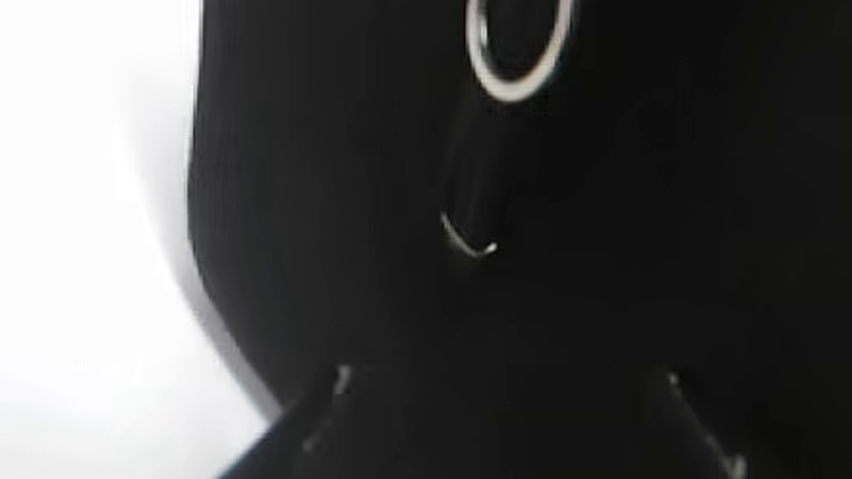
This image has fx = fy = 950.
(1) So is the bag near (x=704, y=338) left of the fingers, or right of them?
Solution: right
